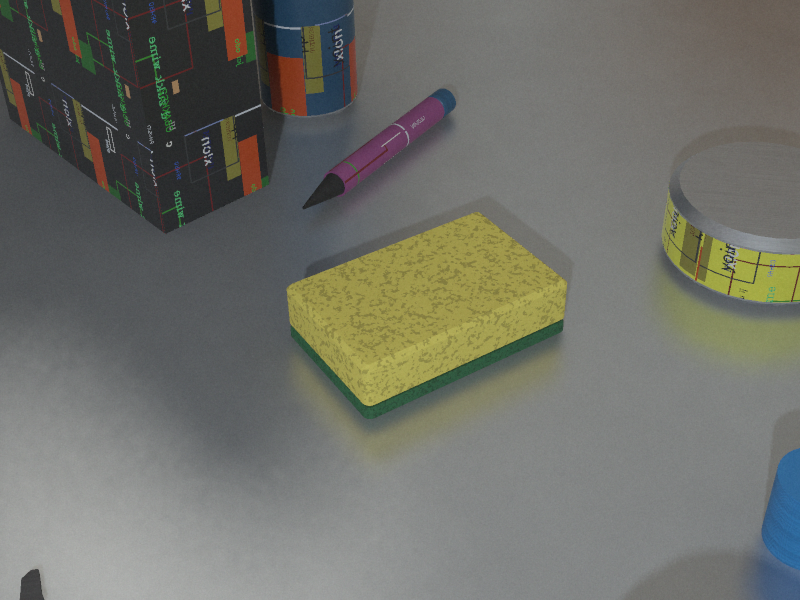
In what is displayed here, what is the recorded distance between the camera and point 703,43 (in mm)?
690

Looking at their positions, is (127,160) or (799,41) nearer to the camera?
(127,160)

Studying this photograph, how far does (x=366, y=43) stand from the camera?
698 millimetres

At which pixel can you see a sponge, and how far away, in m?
(425,312), 0.453 m

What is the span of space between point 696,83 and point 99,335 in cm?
36.2

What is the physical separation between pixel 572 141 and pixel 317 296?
205mm

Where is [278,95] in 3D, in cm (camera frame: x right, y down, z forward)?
(-6.5, -10.9, 61.7)

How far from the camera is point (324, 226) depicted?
0.548 metres

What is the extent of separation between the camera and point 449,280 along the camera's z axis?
469 mm

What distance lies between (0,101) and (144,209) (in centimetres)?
15.8

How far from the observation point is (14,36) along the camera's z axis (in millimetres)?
576

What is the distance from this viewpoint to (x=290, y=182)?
0.578 metres

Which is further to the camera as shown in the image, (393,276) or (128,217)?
(128,217)

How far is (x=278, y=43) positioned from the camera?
597 mm

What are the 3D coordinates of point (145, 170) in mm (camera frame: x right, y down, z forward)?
(-116, -59, 529)

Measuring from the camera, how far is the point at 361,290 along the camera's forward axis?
0.465 m

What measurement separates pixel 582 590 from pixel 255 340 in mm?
176
